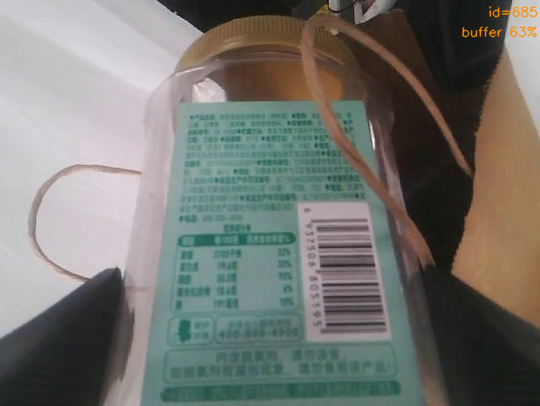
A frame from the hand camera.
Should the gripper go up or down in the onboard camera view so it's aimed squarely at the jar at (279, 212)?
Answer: Up
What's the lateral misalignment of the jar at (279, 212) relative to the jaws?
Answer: Right 0.001m
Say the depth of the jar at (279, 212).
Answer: 0.103m
